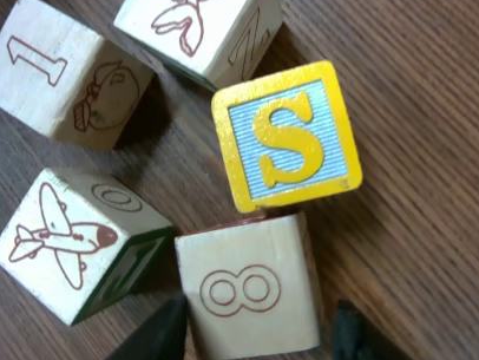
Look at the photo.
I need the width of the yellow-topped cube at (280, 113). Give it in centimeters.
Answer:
3.0 cm
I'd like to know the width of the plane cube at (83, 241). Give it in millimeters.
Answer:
42 mm
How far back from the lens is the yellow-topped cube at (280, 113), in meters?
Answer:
0.088 m
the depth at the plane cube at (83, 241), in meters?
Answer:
0.096 m
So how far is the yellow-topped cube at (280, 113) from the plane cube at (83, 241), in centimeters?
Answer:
5.9 cm
